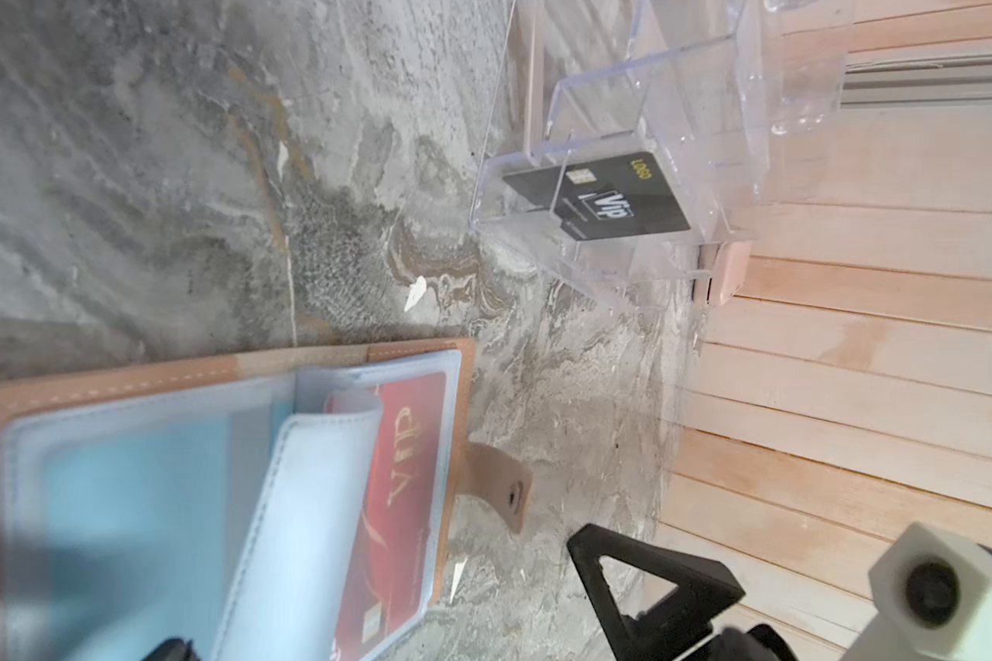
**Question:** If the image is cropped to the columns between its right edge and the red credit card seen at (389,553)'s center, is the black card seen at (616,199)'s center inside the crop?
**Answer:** yes

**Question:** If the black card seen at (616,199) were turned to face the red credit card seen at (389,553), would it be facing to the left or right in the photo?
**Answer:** left

